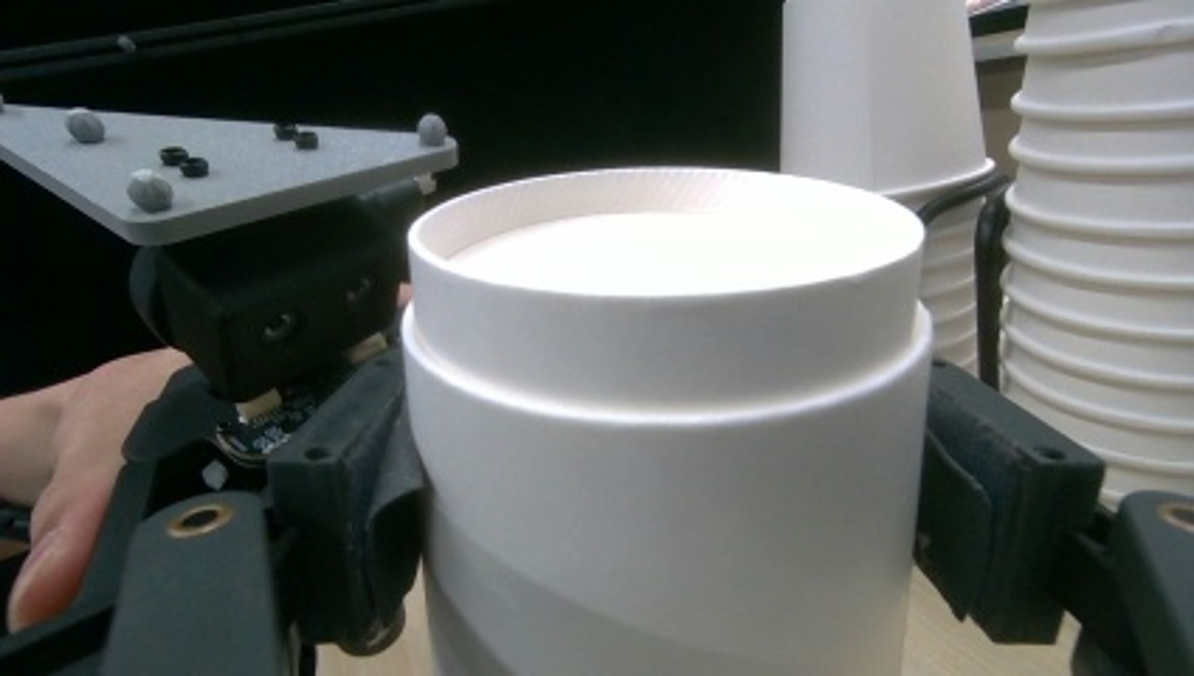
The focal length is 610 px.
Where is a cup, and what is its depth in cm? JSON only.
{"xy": [674, 499], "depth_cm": 5.7}
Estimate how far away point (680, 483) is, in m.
0.056
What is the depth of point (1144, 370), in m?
0.170
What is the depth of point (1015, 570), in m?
0.070
